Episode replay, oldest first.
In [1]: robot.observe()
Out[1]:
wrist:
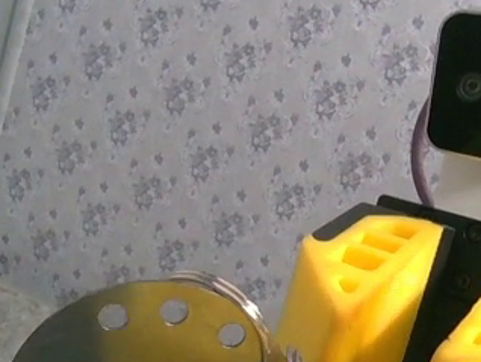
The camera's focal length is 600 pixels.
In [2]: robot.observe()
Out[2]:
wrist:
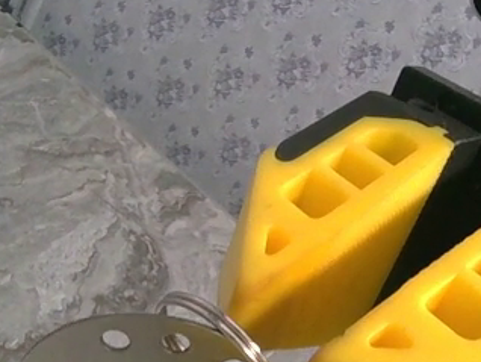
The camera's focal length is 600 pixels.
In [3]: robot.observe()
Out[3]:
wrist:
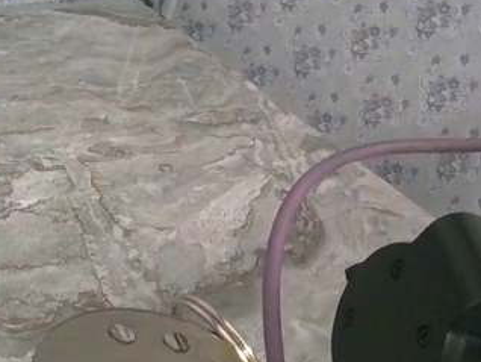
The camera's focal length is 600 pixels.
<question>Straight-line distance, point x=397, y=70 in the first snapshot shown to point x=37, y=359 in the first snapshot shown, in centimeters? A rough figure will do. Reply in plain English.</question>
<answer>~62 cm</answer>
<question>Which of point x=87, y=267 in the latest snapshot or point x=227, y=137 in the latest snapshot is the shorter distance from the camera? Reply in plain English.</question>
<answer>Closer: point x=87, y=267 in the latest snapshot</answer>
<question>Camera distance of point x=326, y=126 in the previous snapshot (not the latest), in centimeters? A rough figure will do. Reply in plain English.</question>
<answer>Depth: 13 cm.</answer>
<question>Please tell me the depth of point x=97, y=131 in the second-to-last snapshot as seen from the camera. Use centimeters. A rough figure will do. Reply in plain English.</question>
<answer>Roughly 70 cm.</answer>
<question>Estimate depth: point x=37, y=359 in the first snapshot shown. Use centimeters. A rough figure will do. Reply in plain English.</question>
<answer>Somewhere near 10 cm.</answer>
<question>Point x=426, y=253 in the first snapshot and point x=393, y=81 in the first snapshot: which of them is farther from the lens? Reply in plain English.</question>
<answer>Point x=393, y=81 in the first snapshot sits farther back.</answer>
